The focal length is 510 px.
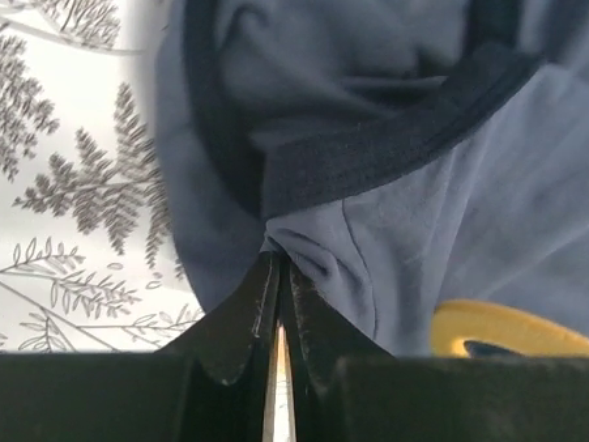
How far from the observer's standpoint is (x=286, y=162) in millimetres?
147

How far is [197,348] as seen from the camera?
3.24 inches

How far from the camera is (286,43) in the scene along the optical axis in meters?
0.156

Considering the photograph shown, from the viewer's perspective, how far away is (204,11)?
147mm

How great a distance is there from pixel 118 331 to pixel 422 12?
6.33 inches

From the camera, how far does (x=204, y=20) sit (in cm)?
14.8

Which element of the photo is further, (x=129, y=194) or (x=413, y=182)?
(x=129, y=194)

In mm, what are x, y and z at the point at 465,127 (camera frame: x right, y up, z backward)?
(48, 26, -143)

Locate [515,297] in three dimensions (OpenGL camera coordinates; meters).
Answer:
(0.089, -0.031, -0.207)

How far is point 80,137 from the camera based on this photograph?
0.169 m

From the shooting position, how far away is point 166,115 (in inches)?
6.47

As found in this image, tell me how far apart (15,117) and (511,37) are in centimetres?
16.2

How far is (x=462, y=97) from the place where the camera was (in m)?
0.148

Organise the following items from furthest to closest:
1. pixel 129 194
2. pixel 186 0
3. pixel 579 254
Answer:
pixel 579 254 > pixel 129 194 > pixel 186 0

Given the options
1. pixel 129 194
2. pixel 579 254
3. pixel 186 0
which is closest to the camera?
pixel 186 0

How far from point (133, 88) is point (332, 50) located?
67mm

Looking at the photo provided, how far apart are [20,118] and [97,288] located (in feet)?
0.220

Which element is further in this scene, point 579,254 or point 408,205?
point 579,254

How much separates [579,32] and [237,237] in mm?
129

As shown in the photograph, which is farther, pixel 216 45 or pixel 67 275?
pixel 67 275

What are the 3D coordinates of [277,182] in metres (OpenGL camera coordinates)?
(-0.005, 0.011, -0.147)

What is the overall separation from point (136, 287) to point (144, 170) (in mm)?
47

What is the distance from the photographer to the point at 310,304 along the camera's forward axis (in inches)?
4.12
